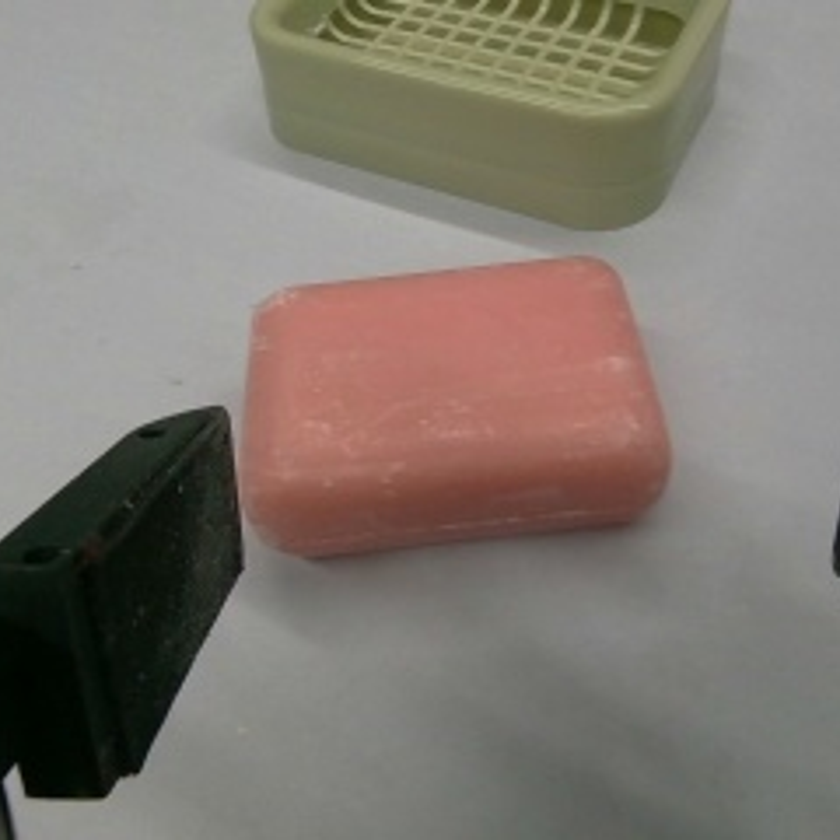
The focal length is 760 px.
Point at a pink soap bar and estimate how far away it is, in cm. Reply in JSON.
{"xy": [453, 411], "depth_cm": 13.5}
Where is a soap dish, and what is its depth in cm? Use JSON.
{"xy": [523, 103], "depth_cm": 18.1}
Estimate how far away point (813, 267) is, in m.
0.190
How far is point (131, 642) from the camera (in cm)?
7.0
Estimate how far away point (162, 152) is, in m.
0.229
